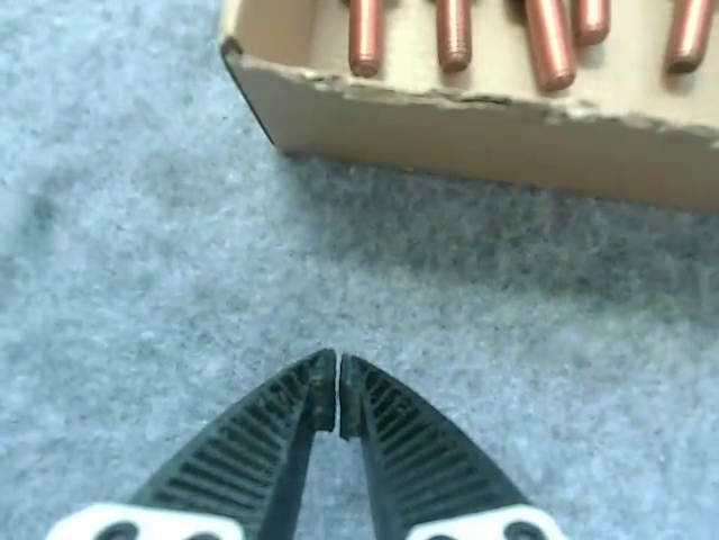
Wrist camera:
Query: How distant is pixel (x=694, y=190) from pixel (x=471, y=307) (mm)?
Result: Approximately 61 mm.
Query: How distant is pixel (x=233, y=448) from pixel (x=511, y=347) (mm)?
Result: Approximately 78 mm.
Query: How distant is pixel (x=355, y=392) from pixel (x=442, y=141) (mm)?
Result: Approximately 61 mm.
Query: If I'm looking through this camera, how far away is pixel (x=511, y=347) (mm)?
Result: Roughly 138 mm.
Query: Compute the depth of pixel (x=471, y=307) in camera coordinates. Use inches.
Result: Roughly 5.5 in.
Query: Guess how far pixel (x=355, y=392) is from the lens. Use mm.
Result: I'd estimate 114 mm.
